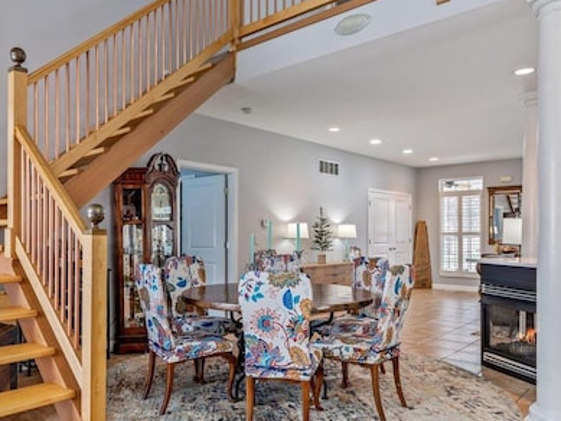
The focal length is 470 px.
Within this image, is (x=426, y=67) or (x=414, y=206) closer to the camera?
(x=426, y=67)

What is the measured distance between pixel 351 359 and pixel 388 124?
4342 millimetres

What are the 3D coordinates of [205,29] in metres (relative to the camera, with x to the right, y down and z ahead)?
(-0.81, -1.91, 5.04)

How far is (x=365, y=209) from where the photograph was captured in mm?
8945

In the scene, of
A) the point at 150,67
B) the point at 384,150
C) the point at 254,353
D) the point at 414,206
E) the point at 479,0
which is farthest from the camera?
the point at 414,206

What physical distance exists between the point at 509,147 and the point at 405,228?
2.57 metres

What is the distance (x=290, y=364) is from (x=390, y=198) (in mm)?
7420

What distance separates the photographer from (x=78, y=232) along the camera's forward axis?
2.30m

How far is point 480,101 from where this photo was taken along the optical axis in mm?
5636

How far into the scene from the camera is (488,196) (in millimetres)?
9794

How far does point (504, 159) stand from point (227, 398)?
8218mm

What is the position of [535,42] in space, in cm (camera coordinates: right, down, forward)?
(199, -131, 396)

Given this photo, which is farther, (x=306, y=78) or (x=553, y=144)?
(x=306, y=78)

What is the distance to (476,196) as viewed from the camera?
999 centimetres

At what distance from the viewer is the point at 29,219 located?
2656 millimetres

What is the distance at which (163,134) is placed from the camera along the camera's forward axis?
406cm

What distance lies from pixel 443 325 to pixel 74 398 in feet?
17.0

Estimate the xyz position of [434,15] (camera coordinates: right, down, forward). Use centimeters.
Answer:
(108, -138, 353)

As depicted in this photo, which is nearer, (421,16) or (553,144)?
(553,144)

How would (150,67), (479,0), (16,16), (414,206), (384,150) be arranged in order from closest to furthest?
1. (479,0)
2. (16,16)
3. (150,67)
4. (384,150)
5. (414,206)

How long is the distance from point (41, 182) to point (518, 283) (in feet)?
11.9

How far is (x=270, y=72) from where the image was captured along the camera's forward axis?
4.56 meters

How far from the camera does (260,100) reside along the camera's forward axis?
5.40 meters
